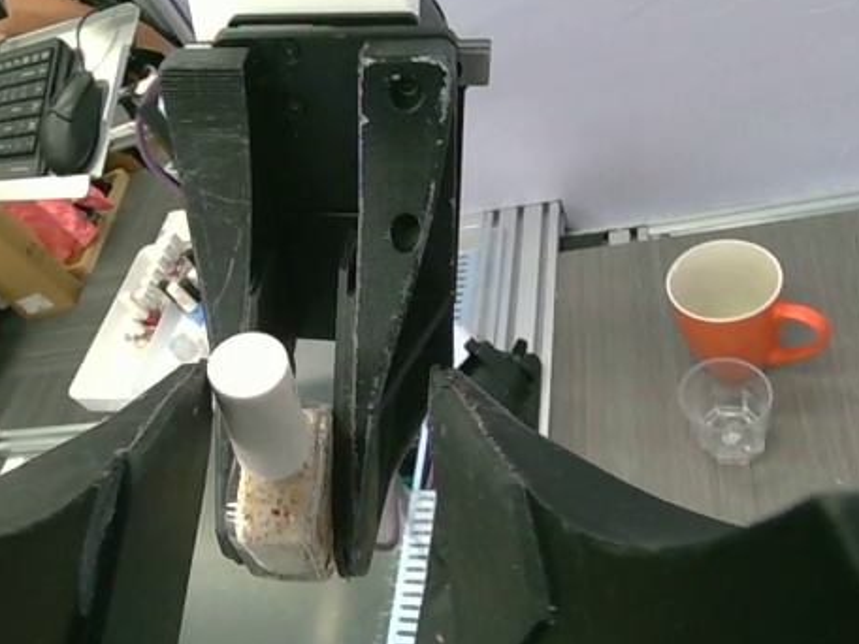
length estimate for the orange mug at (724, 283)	11.2 centimetres.
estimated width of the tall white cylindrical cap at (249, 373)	1.4 centimetres.
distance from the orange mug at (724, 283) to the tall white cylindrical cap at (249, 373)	56.7 centimetres.
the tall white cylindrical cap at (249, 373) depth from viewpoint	13.9 centimetres.
